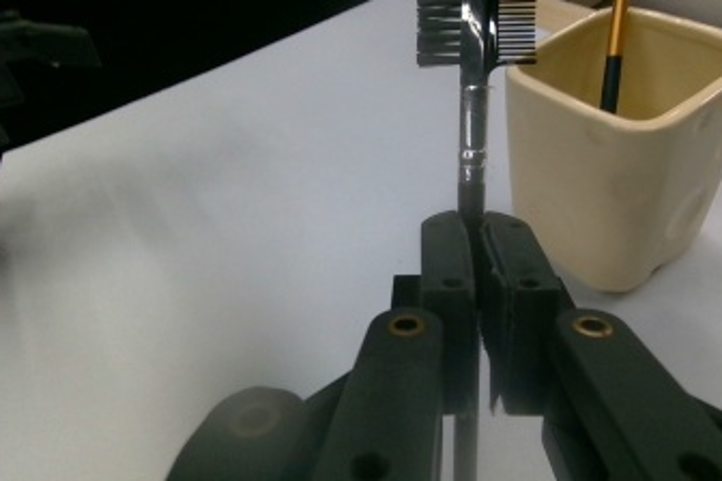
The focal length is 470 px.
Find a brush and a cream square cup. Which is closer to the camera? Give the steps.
Brush: at (611, 52), depth ~ 22.3 cm
Cream square cup: at (617, 172), depth ~ 18.0 cm
Depths: 18.0 < 22.3
Closer to the camera: cream square cup
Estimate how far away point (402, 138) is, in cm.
37.0
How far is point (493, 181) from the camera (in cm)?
32.0
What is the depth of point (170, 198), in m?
0.368
